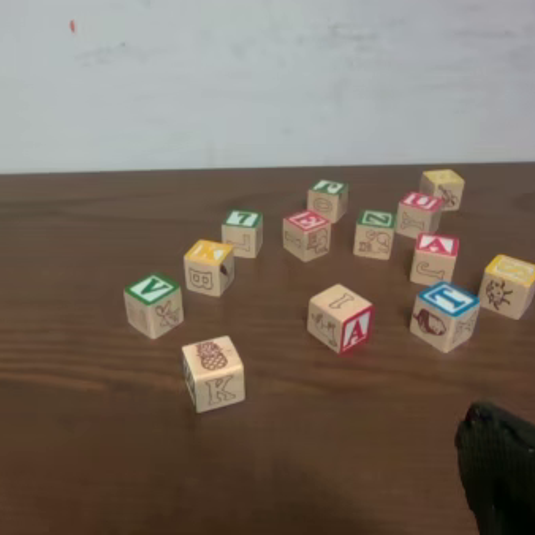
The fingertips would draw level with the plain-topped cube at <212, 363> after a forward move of 17 cm.
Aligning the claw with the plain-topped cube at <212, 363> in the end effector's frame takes 1 cm right and 12 cm down.
